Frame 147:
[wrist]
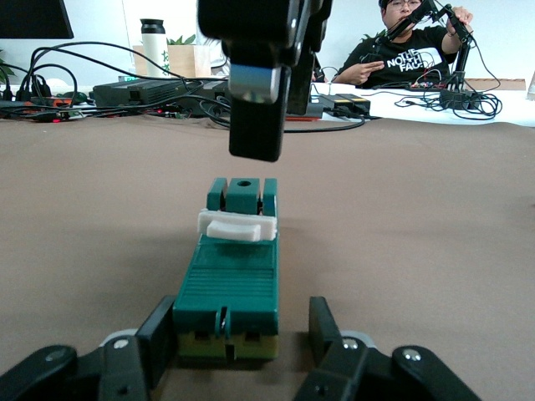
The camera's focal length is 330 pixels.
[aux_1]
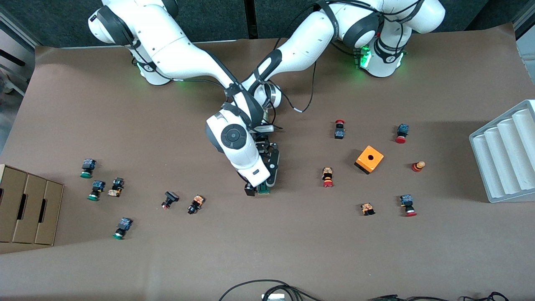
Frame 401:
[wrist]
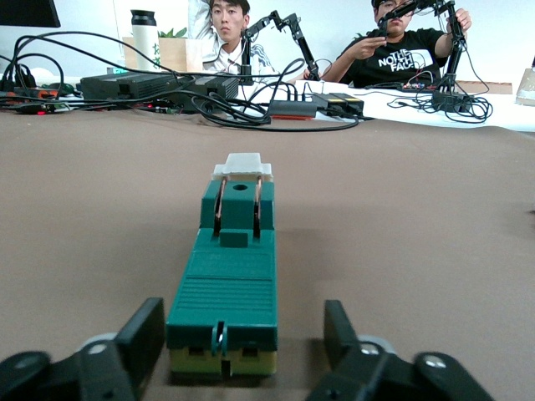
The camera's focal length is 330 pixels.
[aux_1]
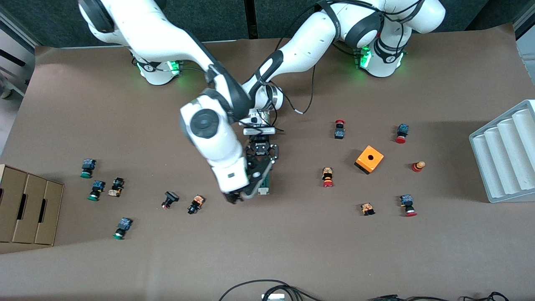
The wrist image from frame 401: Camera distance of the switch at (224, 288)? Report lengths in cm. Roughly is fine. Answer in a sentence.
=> It's 14 cm away.
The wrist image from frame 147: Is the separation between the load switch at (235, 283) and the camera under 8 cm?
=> No.
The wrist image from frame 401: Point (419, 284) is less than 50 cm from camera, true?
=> Yes.
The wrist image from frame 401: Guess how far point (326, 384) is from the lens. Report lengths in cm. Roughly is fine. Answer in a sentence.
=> Its depth is about 9 cm.
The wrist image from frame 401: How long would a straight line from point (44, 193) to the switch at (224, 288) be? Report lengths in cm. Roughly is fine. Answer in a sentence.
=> My estimate is 24 cm.
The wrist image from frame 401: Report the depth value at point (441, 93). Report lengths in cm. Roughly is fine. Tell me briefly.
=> Depth: 82 cm.
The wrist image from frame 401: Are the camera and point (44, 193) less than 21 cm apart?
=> No.
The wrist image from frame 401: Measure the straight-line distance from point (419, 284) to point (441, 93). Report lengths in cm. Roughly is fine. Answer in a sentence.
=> I get 80 cm.
